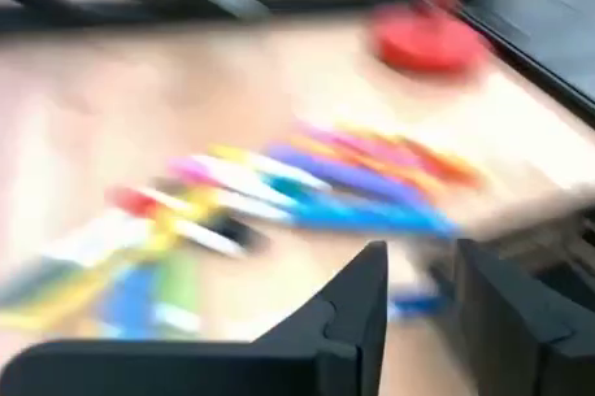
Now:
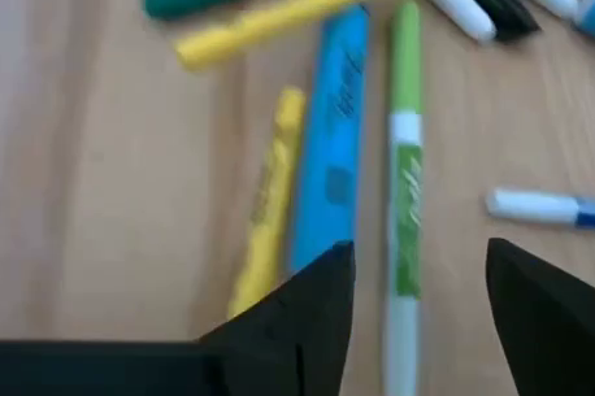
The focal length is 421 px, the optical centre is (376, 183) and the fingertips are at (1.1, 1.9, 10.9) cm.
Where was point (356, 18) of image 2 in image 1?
[150, 273]
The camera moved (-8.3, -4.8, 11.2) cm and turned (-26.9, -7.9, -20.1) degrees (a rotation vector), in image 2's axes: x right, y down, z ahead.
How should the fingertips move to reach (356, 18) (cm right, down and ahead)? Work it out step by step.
Same point in image 1: (150, 273)
Lens distortion: small
With the camera's turn undone = (150, 273) rotated by (26.9, 7.9, 20.1) degrees = (228, 2)
Parallax in x = 228 − 356 = -128 px
Pixels from centre = 228 − 376 = -148 px
Depth = (focal length × move right − pixels from centre × move ahead) ÷ parallax = (421 × (-8.3) − (-148) × 11.2) ÷ (-128) = (-3494.3 − (-1657.6)) ÷ (-128) = -1836.7 ÷ (-128) = 14.3 cm
Right of the camera = (x − centre x) × depth ÷ focal length = (356 − 376) × 14.3 ÷ 421 = -0.7 cm
Down from the camera = (y − centre y) × depth ÷ focal length = (18 − 183) × 14.3 ÷ 421 = -5.6 cm
Offset = (right, down, depth) − fingertips = (-0.7, -5.6, 14.3) − (1.1, 1.9, 10.9) = (-1.8, -7.5, 3.4) cm
Is that point where the fingertips would close? no
